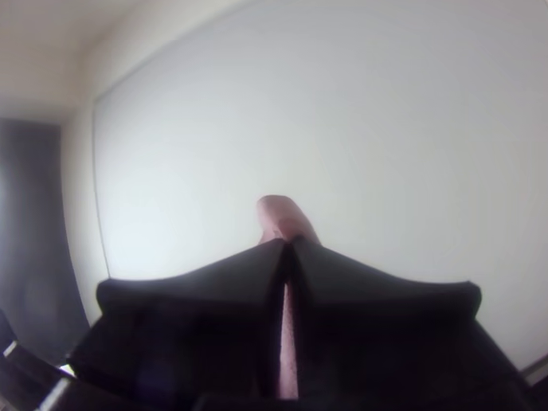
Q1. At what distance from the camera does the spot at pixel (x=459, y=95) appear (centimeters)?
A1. 46.3cm

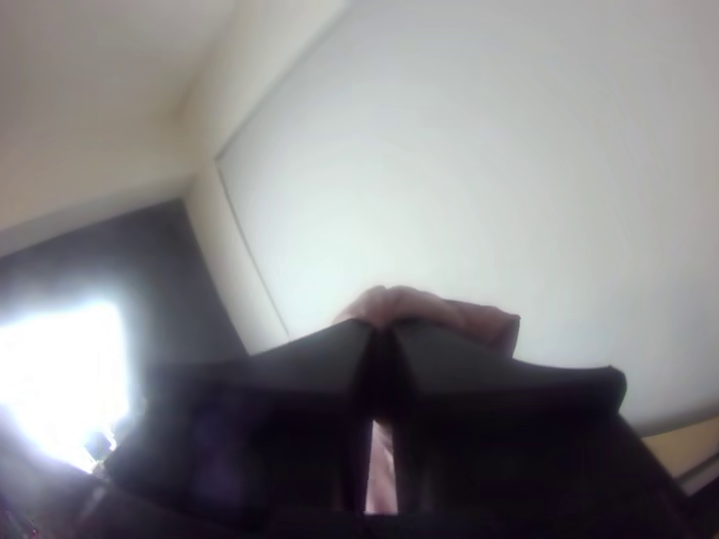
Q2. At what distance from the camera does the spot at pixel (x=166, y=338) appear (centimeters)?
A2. 163.4cm

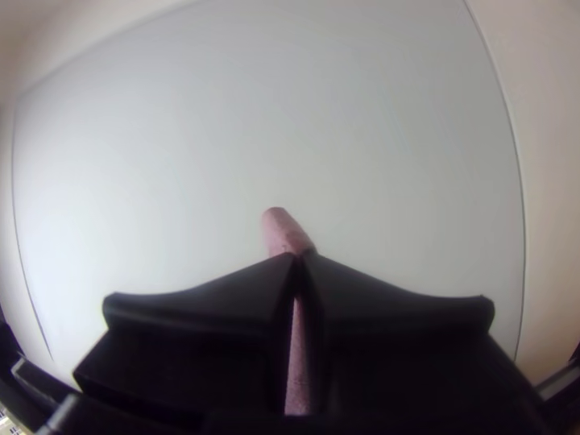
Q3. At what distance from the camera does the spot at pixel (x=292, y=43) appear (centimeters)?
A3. 58.5cm

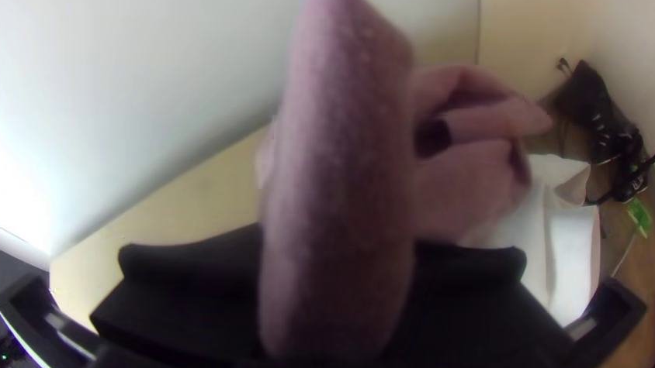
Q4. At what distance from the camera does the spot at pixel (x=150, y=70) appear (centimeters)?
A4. 31.4cm

